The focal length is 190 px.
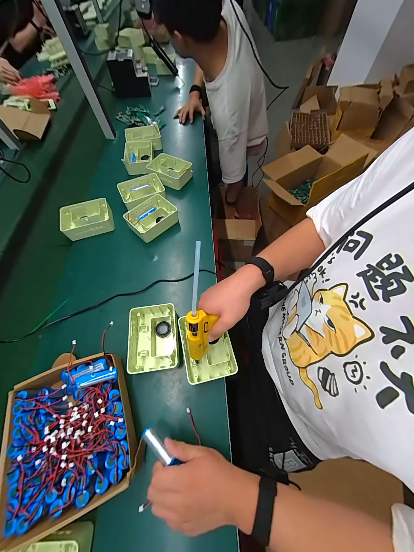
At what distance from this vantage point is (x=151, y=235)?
0.594 m

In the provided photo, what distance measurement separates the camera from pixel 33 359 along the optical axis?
470 mm

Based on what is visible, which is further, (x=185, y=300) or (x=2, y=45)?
(x=2, y=45)

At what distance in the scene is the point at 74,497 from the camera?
292mm

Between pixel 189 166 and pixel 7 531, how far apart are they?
90.7 centimetres

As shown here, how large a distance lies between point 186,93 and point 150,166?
30.34 inches

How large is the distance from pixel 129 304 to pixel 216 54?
3.231ft

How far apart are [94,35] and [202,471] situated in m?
2.731

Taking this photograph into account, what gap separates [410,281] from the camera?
0.190 metres

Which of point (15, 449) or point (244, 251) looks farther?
point (244, 251)

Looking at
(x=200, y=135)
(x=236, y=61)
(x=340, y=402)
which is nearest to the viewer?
(x=340, y=402)

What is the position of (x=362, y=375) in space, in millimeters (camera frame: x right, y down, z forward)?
(182, 116, 227)

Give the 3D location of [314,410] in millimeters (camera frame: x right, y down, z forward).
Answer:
(178, 223, 321)

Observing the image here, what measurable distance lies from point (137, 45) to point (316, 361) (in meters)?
1.841

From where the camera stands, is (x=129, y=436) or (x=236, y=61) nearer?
(x=129, y=436)

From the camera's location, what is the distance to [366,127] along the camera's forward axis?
1.308m

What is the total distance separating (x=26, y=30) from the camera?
1.392 m

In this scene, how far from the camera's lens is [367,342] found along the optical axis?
0.228 metres

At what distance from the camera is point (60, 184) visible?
2.557 ft

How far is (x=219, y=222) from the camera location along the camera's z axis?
121.2 centimetres

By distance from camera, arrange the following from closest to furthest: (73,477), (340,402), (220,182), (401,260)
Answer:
(401,260)
(340,402)
(73,477)
(220,182)

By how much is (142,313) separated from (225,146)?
81.2 centimetres

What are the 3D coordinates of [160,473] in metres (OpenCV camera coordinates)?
(-0.070, 0.296, 0.290)
